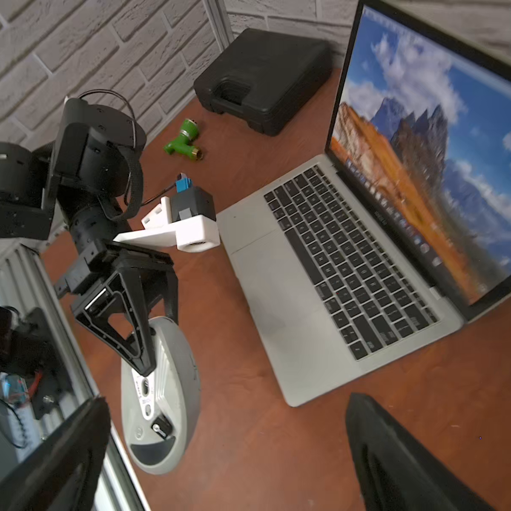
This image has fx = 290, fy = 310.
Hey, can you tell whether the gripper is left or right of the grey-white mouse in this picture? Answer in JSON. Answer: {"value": "right"}
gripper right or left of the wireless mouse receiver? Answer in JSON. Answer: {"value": "right"}
